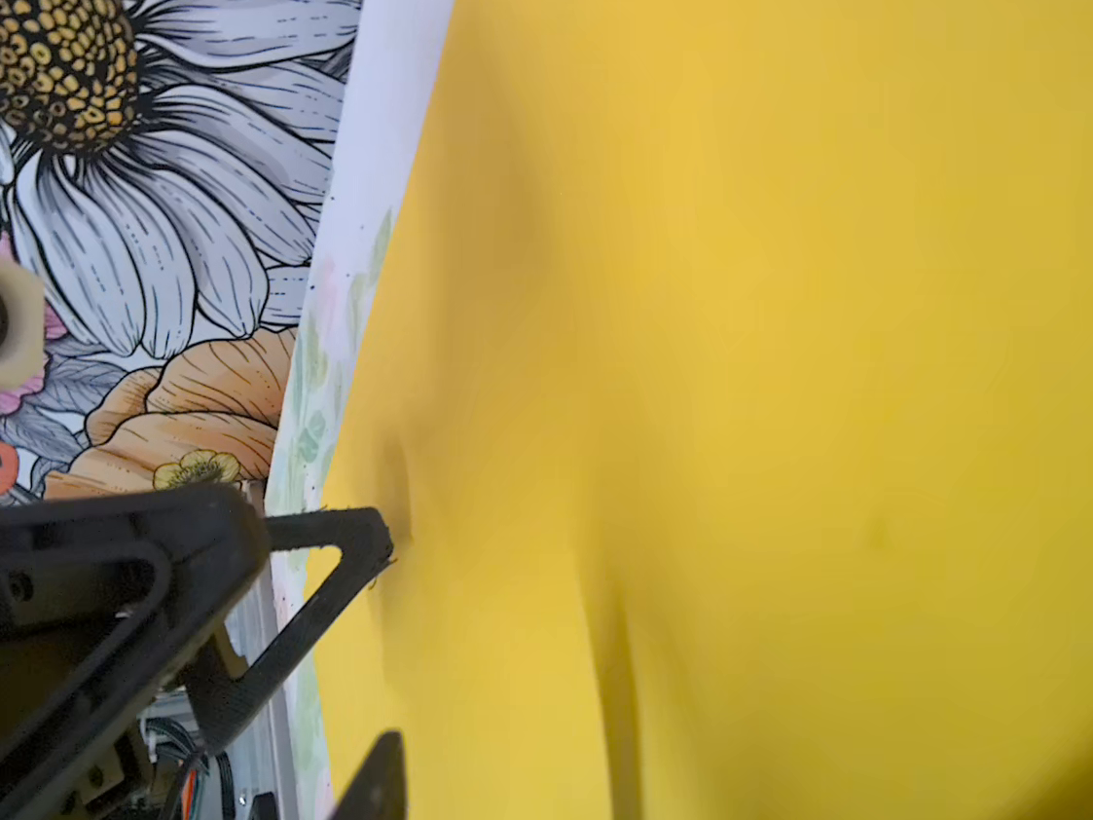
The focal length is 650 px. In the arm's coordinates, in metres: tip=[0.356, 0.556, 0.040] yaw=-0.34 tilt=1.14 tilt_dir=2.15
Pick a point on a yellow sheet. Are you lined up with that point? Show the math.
Yellow sheet: at (907, 441)
Where the gripper would land, going straight down: (641, 727)
Error right in the image: about 0.047 m
Error up in the image: about 0.041 m
Image right, in the arm's axes = (cos(yaw), sin(yaw)) = (cos(-0.34), sin(-0.34)) = (0.943, -0.333)
Image up, in the arm's axes = (-sin(yaw), cos(yaw)) = (0.333, 0.943)
Move = error right * image right + error up * image up = 0.047 * (0.943, -0.333) + 0.041 * (0.333, 0.943) = (0.058, 0.023) m
Goal = tip + move = (0.356, 0.556) + (0.058, 0.023) = (0.414, 0.579) m
Length of the move = sqrt(0.058^2 + 0.023^2) = 0.062 m
Lined up (within 0.02 m)? 0.062 >= 0.02, so no
